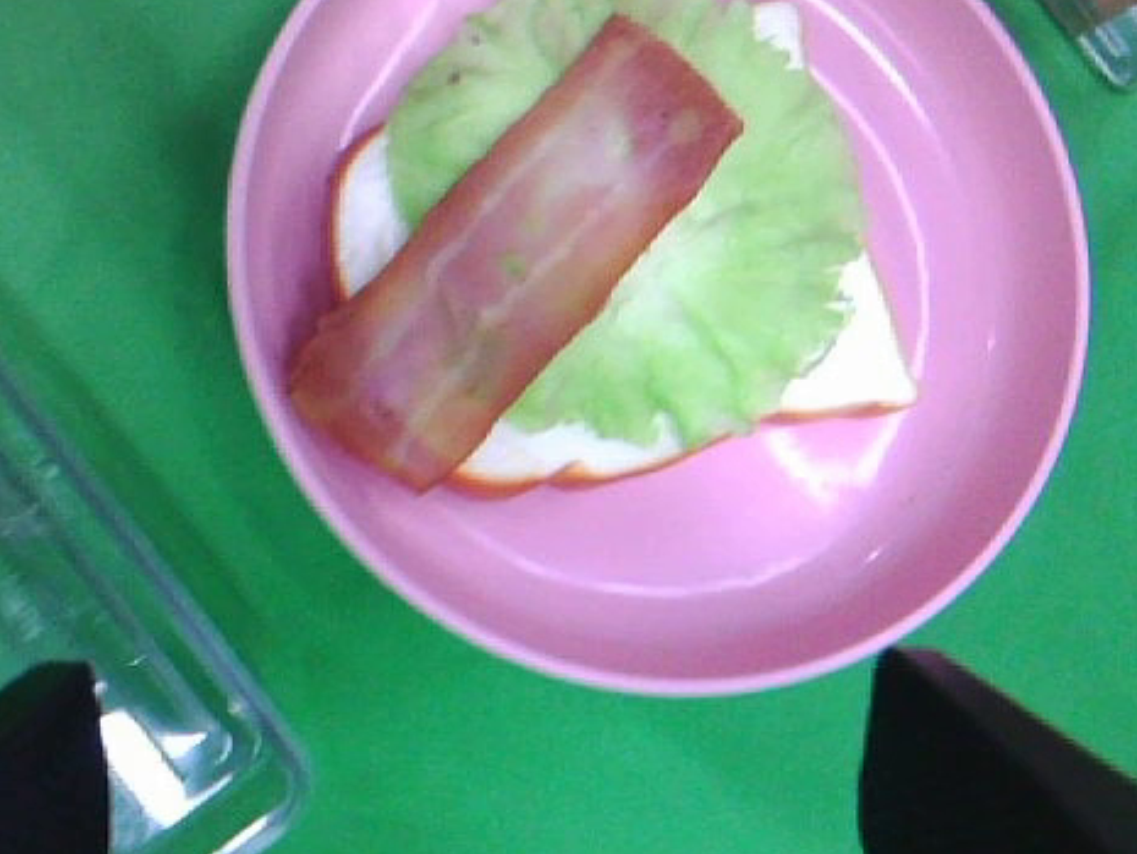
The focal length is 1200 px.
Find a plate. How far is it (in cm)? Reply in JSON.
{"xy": [761, 564], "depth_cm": 30.7}
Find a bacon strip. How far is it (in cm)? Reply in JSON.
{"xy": [414, 365], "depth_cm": 27.4}
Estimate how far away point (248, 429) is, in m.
0.295
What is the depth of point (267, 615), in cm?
29.3
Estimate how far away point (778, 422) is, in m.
0.308
